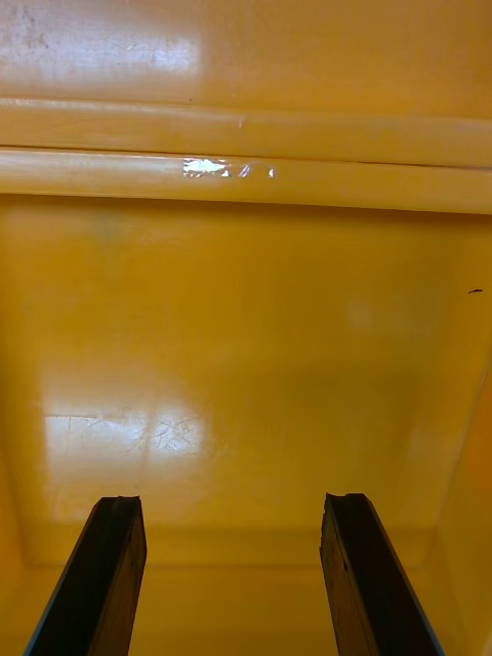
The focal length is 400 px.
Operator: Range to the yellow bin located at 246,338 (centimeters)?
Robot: 23.1
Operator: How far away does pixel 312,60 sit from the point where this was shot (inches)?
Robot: 7.1
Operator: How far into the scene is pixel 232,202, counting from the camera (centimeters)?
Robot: 14.8
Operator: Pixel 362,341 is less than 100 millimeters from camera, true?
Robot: no
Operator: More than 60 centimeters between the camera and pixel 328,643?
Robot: no
